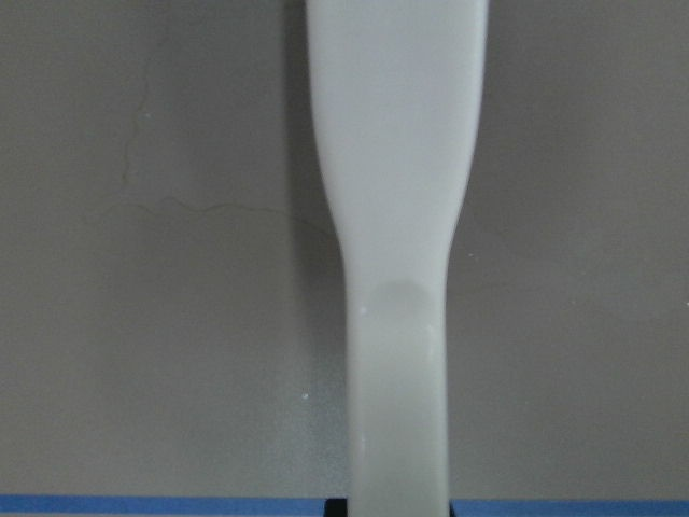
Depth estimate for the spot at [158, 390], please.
Judging by eye, the spot at [158, 390] is 22.1 cm from the camera.
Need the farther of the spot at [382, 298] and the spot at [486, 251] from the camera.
Seen from the camera, of the spot at [382, 298] and the spot at [486, 251] the further one is the spot at [486, 251].
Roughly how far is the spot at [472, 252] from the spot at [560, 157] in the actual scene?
A string stretched from the spot at [472, 252] to the spot at [560, 157] would measure 5.2 cm.
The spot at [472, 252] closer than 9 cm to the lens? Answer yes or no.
No.
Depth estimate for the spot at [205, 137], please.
Relative to the camera, the spot at [205, 137] sits at a depth of 19.4 cm.
